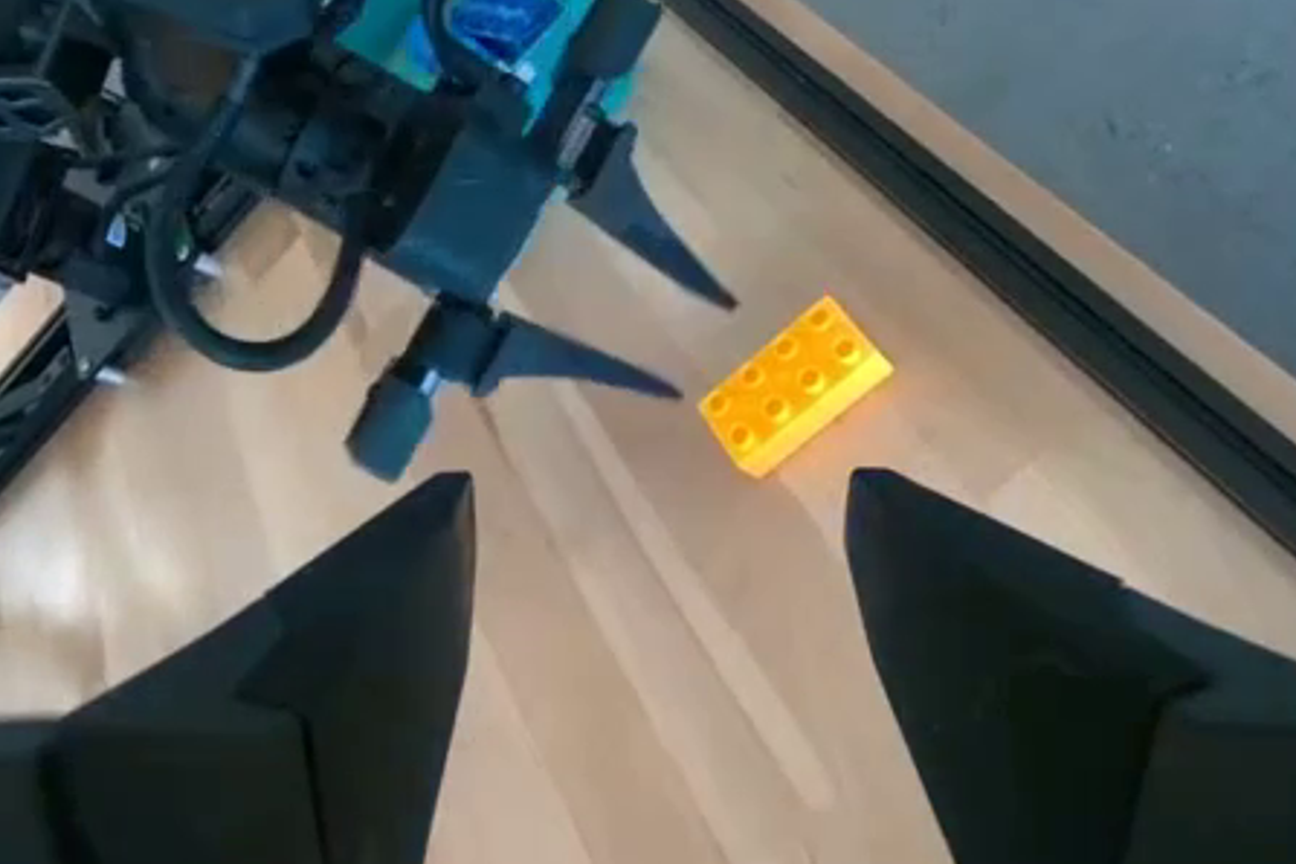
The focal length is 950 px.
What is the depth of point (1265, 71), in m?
1.05
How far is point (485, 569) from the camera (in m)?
0.42
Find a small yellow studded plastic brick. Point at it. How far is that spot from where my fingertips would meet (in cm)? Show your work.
Where the fingertips would meet: pixel (685, 523), depth ≈ 10.9 cm
Small yellow studded plastic brick: pixel (819, 366), depth ≈ 34.0 cm
Forward = object depth - fingertip depth = 34.0 - 10.9 = 23.1 cm
Right of the fingertips ≈ 7.0 cm
Down from the fingertips ≈ -1.7 cm
Distance = √(forward² + right² + down²) = √(23.1² + 7.0² + (-1.7)²) = 24.2 cm
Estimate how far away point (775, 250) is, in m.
0.39
